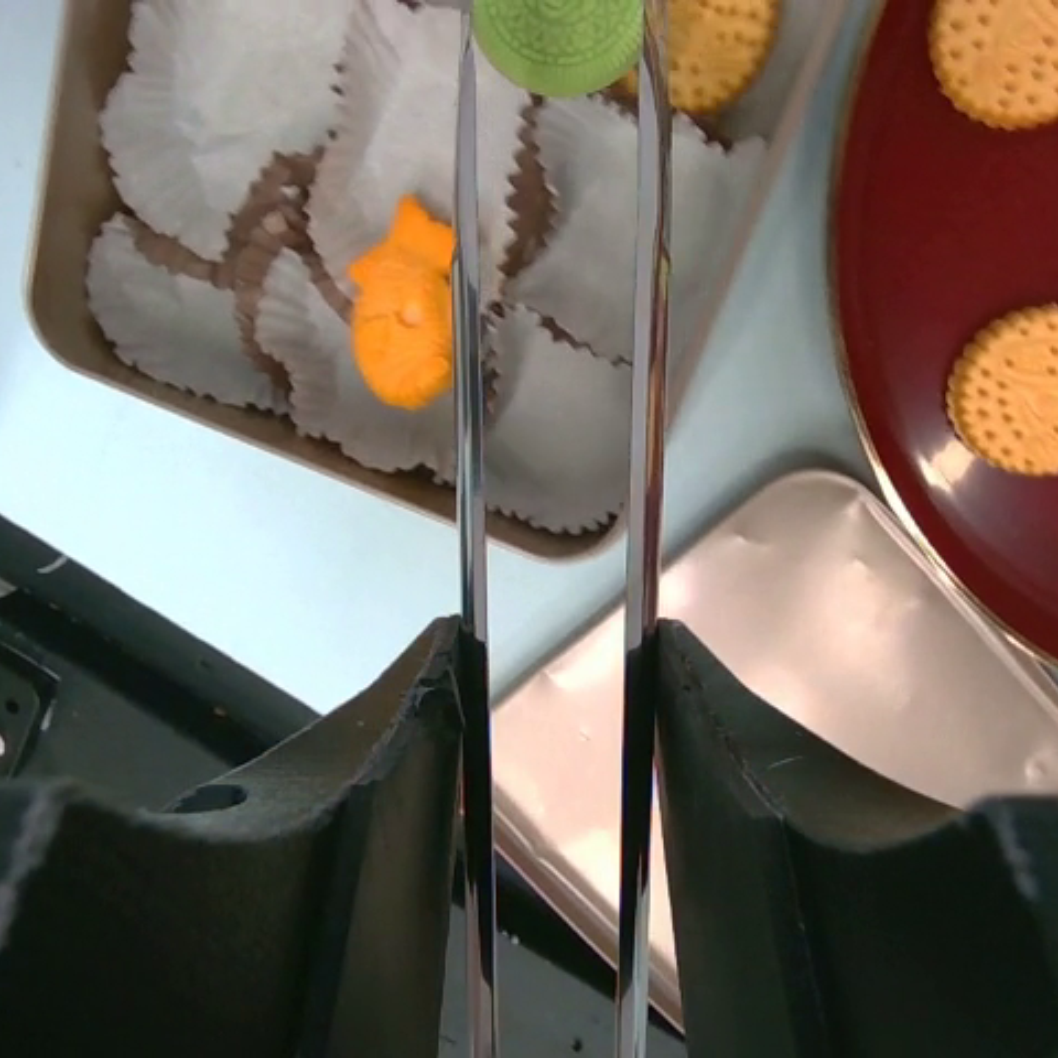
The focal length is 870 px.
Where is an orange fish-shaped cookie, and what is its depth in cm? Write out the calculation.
Location: (404, 329)
Endpoints: (401, 203), (401, 406)
Apparent size = 406 − 203 = 203 px
Physical size ≈ 6.2 cm
Depth = focal length × physical size ÷ apparent size = 870 × 6.2 ÷ 203 = 26.6 cm
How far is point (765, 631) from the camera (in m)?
0.29
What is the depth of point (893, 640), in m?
0.28
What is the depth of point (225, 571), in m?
0.32
